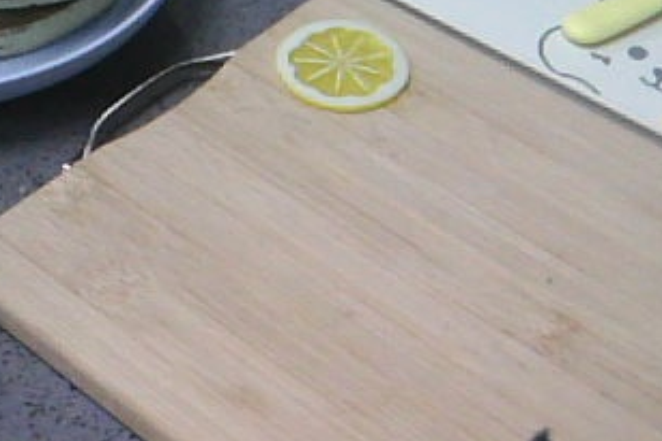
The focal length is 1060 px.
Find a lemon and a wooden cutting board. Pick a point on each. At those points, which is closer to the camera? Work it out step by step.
Lemon: at (340, 65), depth ≈ 45.6 cm
Wooden cutting board: at (340, 313), depth ≈ 37.5 cm
Compare the depths: 37.5 < 45.6
Answer: wooden cutting board
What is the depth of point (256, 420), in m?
0.345
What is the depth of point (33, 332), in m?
0.365
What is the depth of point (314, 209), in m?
0.406
